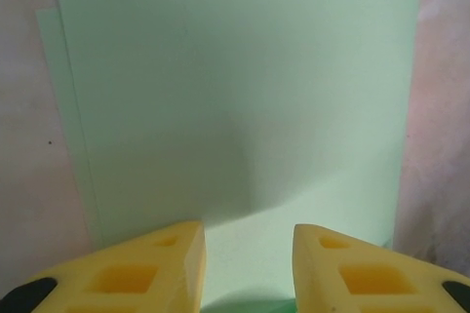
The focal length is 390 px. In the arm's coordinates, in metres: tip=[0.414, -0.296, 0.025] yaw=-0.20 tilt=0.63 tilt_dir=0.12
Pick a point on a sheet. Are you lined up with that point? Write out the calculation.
Sheet: pixel (233, 107)
Going straight down, the gripper lands at: (234, 227)
Offset right in the image ≈ 0.000 m
Offset up in the image ≈ 0.033 m
Image right, in the arm's axes = (cos(yaw), sin(yaw)) = (cos(-0.20), sin(-0.20)) = (0.980, -0.199)
Image up, in the arm's axes = (-sin(yaw), cos(yaw)) = (0.199, 0.980)
Move = offset right * image right + offset up * image up = 0.000 * (0.980, -0.199) + 0.033 * (0.199, 0.980) = (0.007, 0.032) m
Target = tip + move = (0.414, -0.296) + (0.007, 0.032) = (0.421, -0.264) m
Length of the move = sqrt(0.007^2 + 0.032^2) = 0.033 m
Lined up (within 0.02 m)? 0.033 >= 0.02, so no
